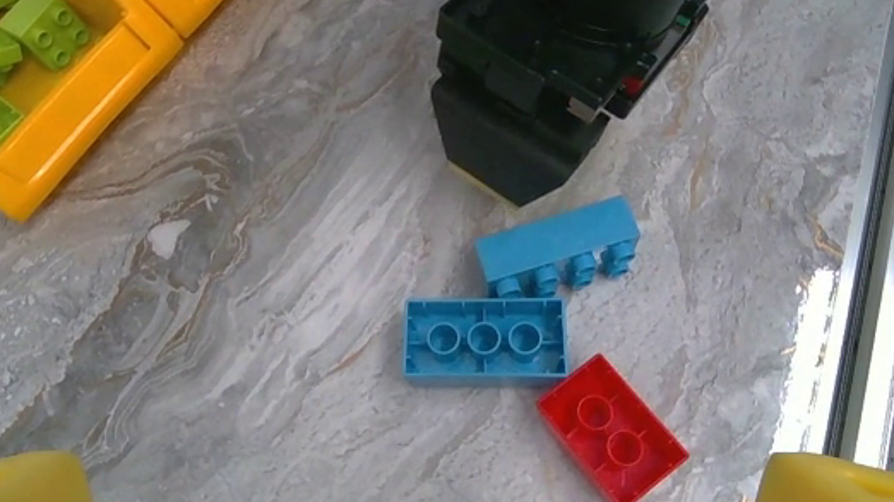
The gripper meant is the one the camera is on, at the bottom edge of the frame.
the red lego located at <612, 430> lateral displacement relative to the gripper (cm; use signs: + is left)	-7.1
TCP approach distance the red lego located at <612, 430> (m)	0.124
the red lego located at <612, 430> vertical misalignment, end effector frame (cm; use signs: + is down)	9.8
